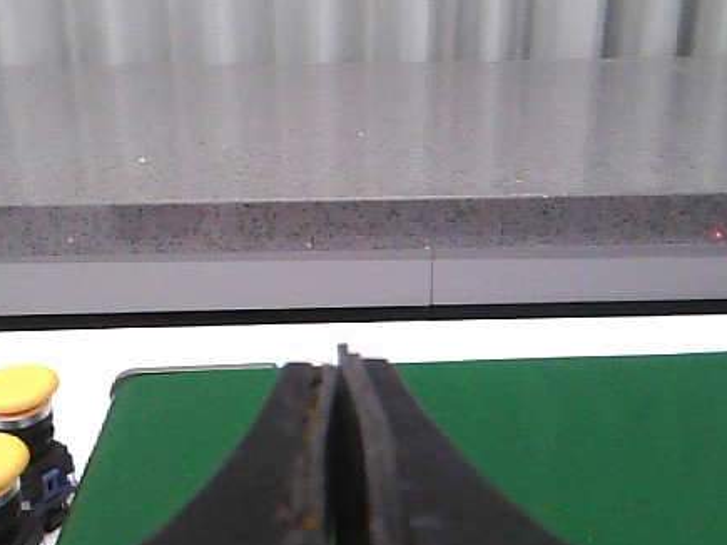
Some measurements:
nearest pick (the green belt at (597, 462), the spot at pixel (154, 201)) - the green belt at (597, 462)
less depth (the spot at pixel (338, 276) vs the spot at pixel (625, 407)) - the spot at pixel (625, 407)
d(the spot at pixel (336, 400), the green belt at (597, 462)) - 247 mm
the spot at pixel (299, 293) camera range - 599 mm
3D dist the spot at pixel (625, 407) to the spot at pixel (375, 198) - 244 mm
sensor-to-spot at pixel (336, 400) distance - 119 mm
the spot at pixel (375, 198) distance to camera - 563 mm
